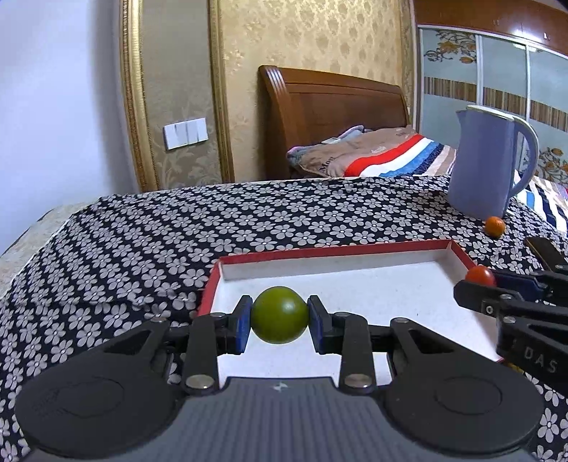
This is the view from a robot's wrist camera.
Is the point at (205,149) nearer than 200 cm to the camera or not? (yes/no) Yes.
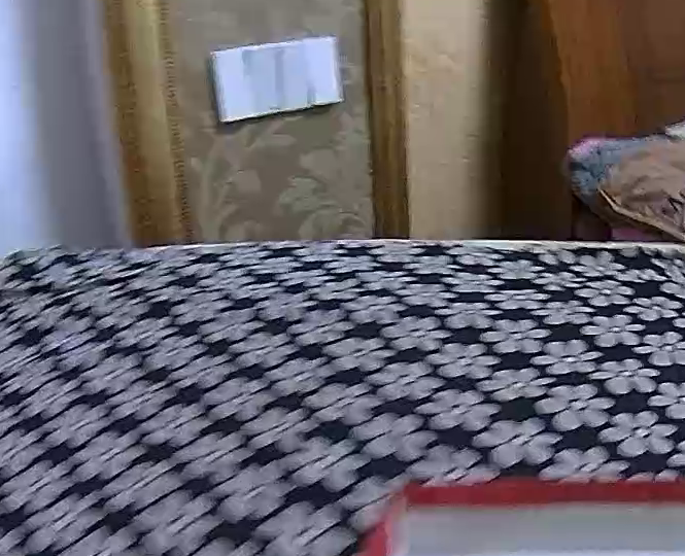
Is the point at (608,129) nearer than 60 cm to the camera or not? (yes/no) No.
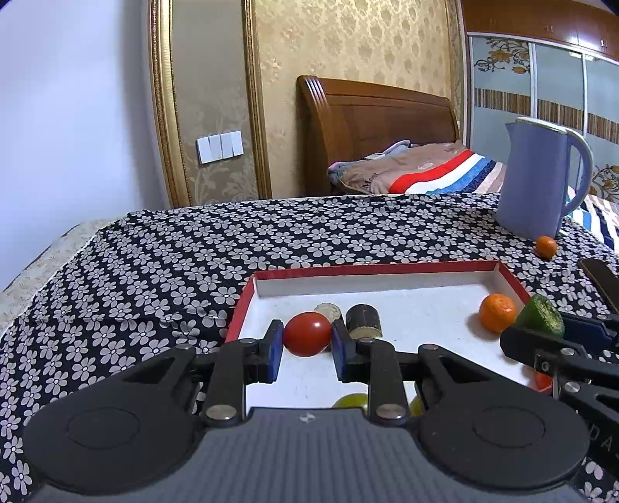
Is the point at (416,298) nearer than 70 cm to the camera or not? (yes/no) Yes.
